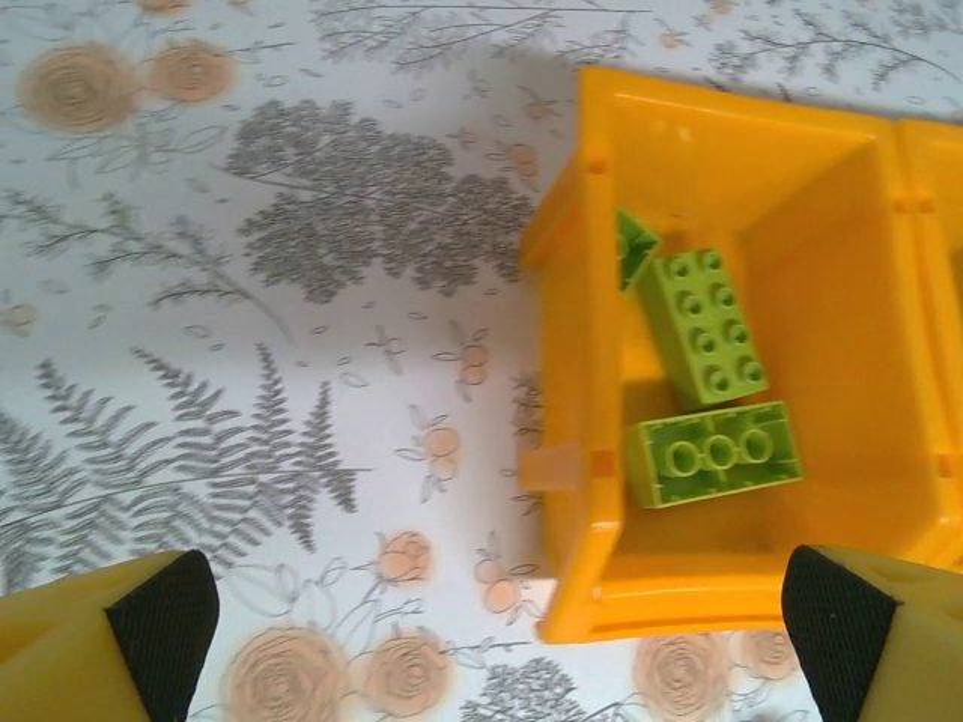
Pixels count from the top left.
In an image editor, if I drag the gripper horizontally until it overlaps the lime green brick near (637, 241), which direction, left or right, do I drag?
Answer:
right
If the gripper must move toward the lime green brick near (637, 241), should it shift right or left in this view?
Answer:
right
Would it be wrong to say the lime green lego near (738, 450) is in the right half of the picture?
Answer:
no
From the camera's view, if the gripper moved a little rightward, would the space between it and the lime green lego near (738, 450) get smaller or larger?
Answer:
smaller
